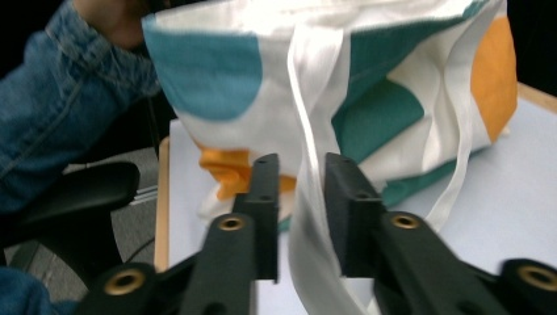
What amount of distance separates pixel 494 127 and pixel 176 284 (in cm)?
33.0

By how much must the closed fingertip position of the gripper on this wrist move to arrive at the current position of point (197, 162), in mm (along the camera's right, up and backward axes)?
(-119, 0, -280)

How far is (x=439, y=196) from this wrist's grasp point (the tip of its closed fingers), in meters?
0.242

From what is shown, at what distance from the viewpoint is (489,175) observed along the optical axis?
1.010 ft

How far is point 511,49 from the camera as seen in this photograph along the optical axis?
0.293 m

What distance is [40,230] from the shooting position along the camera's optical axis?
13.52 inches

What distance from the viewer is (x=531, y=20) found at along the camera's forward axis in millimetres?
1166

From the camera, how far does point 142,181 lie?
142.6 cm

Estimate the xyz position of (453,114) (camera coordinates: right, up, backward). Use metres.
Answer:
(0.158, 0.038, -0.255)

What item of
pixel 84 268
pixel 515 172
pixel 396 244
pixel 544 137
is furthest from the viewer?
pixel 84 268

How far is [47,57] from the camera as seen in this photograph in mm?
279

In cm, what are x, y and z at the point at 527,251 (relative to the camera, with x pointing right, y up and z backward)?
(21.3, -8.0, -24.2)

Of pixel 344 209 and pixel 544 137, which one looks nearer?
pixel 344 209

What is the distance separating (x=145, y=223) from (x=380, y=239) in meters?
1.308

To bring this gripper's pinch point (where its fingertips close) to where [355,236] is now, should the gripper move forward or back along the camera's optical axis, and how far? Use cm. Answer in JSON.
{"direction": "back", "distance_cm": 3.7}

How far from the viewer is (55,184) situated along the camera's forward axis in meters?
0.370

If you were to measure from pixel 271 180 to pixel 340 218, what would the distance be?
24 millimetres

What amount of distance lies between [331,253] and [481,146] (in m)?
0.274

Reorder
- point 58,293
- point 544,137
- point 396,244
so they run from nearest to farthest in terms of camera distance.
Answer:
1. point 396,244
2. point 544,137
3. point 58,293

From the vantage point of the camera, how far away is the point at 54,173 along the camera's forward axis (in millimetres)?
333

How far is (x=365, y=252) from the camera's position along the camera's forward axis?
0.250 feet

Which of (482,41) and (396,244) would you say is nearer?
(396,244)

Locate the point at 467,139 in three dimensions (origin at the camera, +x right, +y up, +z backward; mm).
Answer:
(171, 16, -257)

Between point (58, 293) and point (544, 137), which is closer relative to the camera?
point (544, 137)

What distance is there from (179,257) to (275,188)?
0.785 feet

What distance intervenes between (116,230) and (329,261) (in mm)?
1327

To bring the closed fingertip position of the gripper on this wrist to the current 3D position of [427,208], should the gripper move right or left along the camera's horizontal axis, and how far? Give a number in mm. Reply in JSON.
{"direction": "right", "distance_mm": 142}
